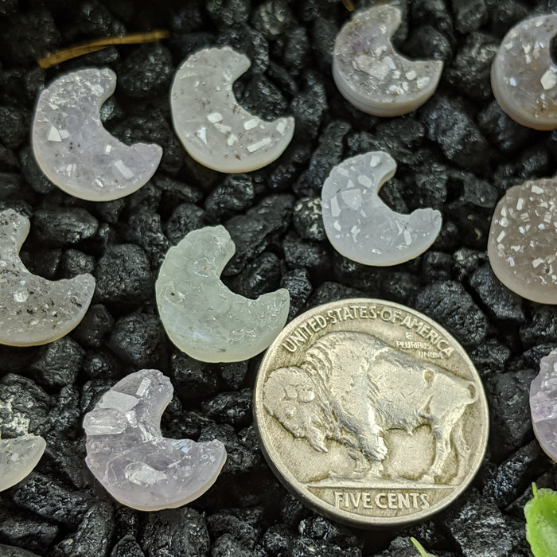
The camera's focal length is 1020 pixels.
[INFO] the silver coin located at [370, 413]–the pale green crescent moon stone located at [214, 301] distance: 2 cm.
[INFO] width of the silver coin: 2 cm.
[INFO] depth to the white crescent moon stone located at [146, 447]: 9 cm.
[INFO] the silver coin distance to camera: 9 cm.
